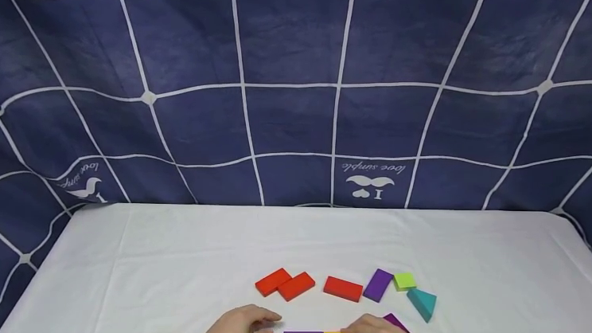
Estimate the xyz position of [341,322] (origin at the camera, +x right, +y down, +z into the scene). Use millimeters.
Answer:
(71, 265, 541)

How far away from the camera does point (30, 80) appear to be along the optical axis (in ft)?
1.88

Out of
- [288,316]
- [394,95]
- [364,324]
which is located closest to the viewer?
[364,324]

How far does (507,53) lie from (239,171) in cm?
46.0

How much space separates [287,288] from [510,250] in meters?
0.42

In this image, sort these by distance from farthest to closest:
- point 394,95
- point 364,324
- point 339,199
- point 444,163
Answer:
point 339,199, point 444,163, point 394,95, point 364,324

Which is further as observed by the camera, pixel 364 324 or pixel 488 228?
pixel 488 228

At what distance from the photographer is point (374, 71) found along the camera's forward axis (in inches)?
23.14

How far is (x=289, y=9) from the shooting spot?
534 millimetres

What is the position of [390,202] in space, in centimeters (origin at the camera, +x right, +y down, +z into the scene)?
(19.5, 8.3, 77.1)

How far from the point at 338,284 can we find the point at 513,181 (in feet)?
1.28

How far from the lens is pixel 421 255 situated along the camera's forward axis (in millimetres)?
664

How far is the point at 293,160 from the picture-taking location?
0.72 meters

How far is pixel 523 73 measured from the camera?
1.823 feet

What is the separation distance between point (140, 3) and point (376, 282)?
583mm

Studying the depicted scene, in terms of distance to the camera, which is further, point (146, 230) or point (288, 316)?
point (146, 230)

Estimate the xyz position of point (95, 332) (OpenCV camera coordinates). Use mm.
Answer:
(-320, 291, 527)

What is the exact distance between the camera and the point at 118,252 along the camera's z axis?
0.65 metres

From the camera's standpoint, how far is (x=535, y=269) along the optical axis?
0.64 metres

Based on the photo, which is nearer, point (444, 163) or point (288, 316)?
point (288, 316)

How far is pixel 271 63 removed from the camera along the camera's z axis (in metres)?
0.59

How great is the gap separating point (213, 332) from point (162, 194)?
41.3cm

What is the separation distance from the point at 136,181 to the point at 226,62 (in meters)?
0.35
